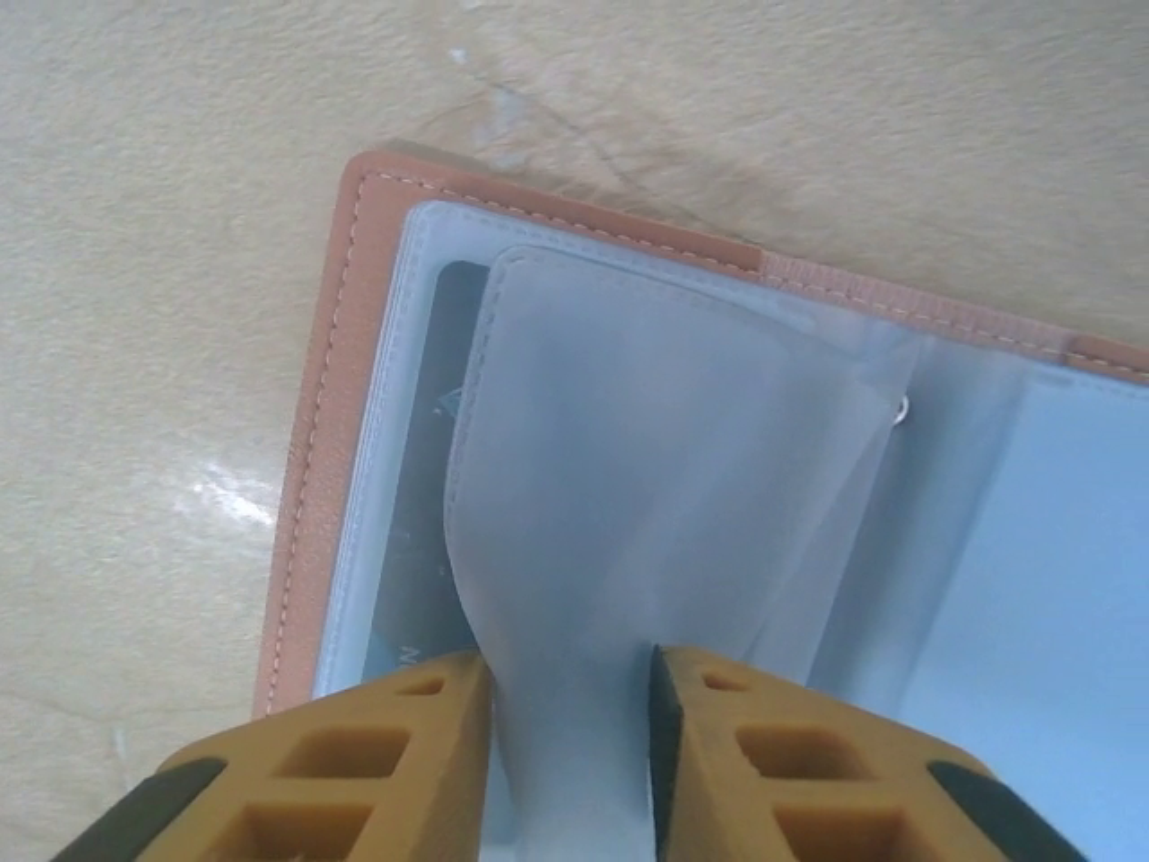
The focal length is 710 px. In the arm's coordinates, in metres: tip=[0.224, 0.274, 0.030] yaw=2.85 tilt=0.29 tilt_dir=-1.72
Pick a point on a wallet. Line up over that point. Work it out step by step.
Wallet: at (322, 449)
Spot straight below the gripper: (577, 658)
Gap right in the picture ~ -0.039 m
Gap up in the picture ~ 0.027 m
Picture right, in the arm's axes = (cos(yaw), sin(yaw)) = (cos(2.85), sin(2.85)) = (-0.958, 0.287)
Picture up, in the arm's axes = (-sin(yaw), cos(yaw)) = (-0.287, -0.958)
Move = gap right * picture right + gap up * picture up = -0.039 * (-0.958, 0.287) + 0.027 * (-0.287, -0.958) = (0.030, -0.037) m
Goal = tip + move = (0.224, 0.274) + (0.030, -0.037) = (0.254, 0.237) m
Distance to move = sqrt(0.030**2 + (-0.037)**2) = 0.048 m
Lined up already (within 0.02 m)? 0.048 >= 0.02, so no
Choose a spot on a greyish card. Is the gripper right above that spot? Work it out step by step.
Greyish card: at (428, 467)
Spot straight below the gripper: (577, 658)
Gap right in the picture ~ -0.023 m
Gap up in the picture ~ 0.025 m
Picture right, in the arm's axes = (cos(yaw), sin(yaw)) = (cos(2.85), sin(2.85)) = (-0.958, 0.287)
Picture up, in the arm's axes = (-sin(yaw), cos(yaw)) = (-0.287, -0.958)
Move = gap right * picture right + gap up * picture up = -0.023 * (-0.958, 0.287) + 0.025 * (-0.287, -0.958) = (0.015, -0.031) m
Goal = tip + move = (0.224, 0.274) + (0.015, -0.031) = (0.239, 0.243) m
Distance to move = sqrt(0.015**2 + (-0.031)**2) = 0.034 m
Lined up (within 0.02 m)? 0.034 >= 0.02, so no
